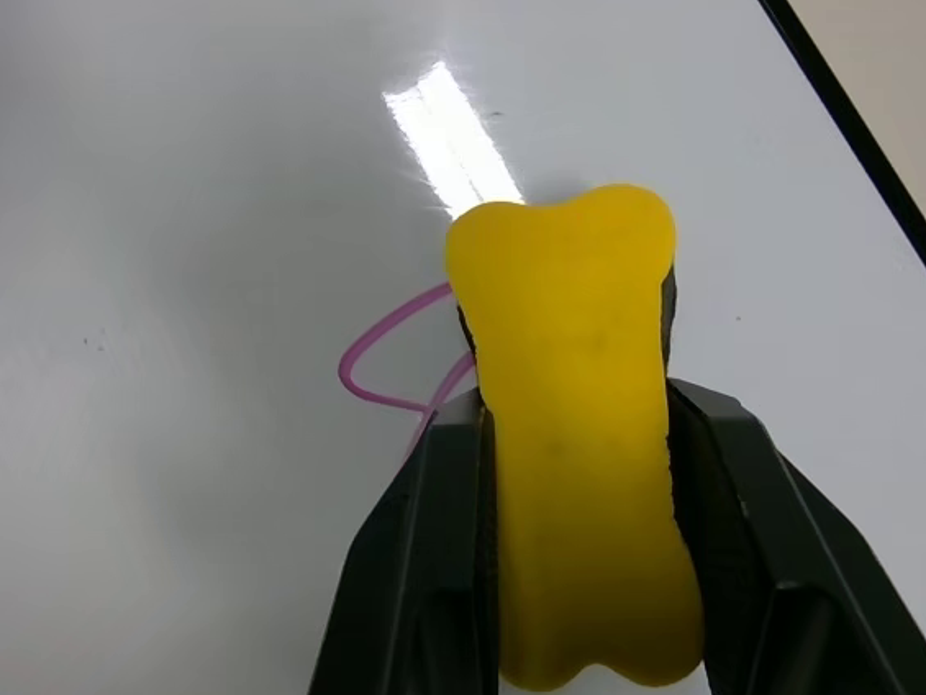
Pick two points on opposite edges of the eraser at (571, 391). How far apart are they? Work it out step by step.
True span ≈ 6.1 cm
Endpoints: (558, 204), (590, 663)
Span in pixels = sqrt((590 - 558)^2 + (663 - 204)^2) = 460 px
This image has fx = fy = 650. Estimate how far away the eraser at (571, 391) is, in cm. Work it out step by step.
Distance = focal length * true span / span in pixels = 650 * 6.1 / 460 = 8.6 cm
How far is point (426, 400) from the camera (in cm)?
12.4
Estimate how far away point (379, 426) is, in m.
0.123
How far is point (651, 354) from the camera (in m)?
0.085
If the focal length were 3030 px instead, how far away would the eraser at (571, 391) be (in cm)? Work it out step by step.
Distance = focal length * true span / span in pixels = 3030 * 6.1 / 460 = 40.2 cm
